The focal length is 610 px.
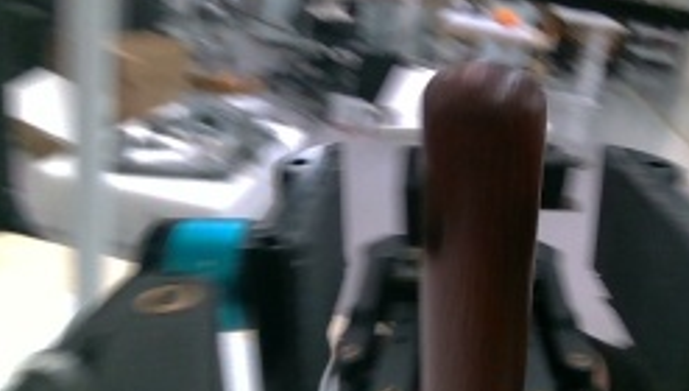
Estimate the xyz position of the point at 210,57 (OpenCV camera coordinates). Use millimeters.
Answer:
(-978, -1029, 4581)

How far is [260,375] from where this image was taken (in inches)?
3.39

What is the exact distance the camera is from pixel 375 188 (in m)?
2.706

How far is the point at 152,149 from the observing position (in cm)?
216.5

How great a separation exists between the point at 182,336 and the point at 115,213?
1.965 meters

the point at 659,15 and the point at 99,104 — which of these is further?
the point at 659,15

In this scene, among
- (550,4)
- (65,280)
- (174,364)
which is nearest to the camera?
(174,364)

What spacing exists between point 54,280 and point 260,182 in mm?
1445

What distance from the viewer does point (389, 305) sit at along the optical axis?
0.642ft

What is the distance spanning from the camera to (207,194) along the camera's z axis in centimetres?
195.5

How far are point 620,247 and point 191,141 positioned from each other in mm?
2275

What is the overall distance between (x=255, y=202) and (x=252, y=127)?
0.482 meters

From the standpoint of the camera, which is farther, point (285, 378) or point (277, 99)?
point (277, 99)

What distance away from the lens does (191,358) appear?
2.52 inches

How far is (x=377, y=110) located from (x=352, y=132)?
0.196 m

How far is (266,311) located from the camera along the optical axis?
8.3 centimetres

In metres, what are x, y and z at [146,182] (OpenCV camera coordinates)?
(-0.612, -0.042, 1.977)

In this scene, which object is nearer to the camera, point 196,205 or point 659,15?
point 659,15

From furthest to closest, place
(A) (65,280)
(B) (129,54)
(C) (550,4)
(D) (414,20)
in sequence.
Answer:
(D) (414,20) > (B) (129,54) > (C) (550,4) > (A) (65,280)

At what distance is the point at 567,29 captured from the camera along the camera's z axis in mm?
4541

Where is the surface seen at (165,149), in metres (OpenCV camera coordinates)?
(-0.611, -0.163, 2.178)

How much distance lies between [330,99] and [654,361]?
3.534 meters

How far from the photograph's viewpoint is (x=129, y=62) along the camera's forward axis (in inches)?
102.17
